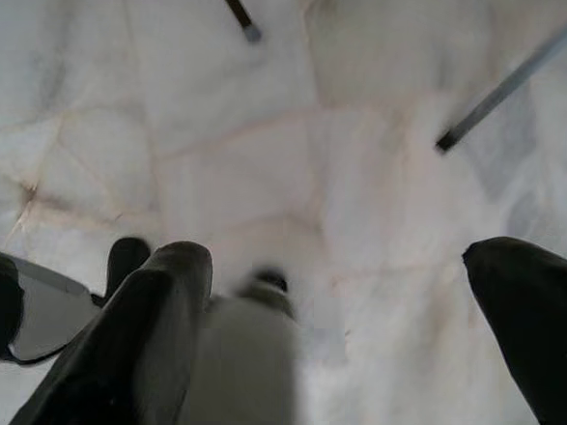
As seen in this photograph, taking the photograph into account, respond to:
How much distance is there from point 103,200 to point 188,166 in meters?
0.157

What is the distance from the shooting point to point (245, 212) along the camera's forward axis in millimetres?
663

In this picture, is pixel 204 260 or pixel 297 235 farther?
pixel 297 235

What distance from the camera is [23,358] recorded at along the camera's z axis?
0.361 m

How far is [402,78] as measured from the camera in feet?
2.195

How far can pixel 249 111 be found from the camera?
66.7 centimetres

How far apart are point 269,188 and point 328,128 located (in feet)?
0.472

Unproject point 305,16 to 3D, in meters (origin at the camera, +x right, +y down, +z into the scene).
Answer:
(0.037, -0.339, 0.670)

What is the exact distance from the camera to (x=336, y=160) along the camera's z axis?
66.6cm

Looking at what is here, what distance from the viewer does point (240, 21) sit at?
2.165 feet

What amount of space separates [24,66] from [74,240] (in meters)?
0.315

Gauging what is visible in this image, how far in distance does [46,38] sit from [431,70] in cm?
66.8

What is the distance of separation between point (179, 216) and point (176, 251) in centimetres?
58.9

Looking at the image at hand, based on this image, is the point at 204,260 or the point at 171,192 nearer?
the point at 204,260

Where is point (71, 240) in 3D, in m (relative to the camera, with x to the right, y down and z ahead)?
(-0.364, 0.047, 0.661)

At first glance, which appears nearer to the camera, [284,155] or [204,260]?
[204,260]

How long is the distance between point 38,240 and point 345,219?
1.736ft

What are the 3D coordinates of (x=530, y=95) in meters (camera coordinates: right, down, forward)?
(0.428, -0.204, 0.672)

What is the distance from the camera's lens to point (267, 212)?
663mm

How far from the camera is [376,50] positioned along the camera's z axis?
2.198 ft

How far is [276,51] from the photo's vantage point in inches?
26.34
